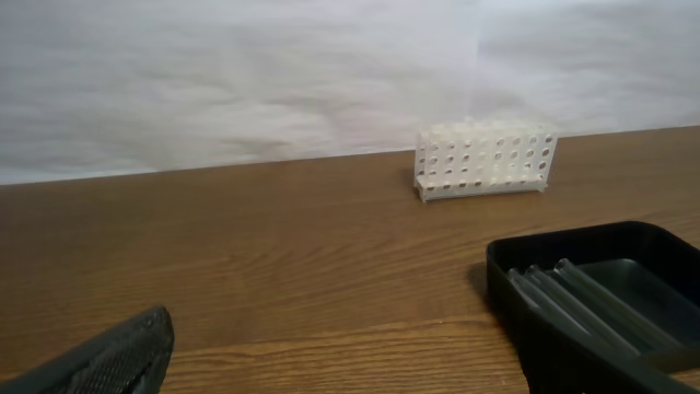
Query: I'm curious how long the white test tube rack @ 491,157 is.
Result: It comes to about 0.184 m.
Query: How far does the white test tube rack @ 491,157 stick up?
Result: It stands 0.092 m high.
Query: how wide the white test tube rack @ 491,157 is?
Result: That'd be about 0.099 m.
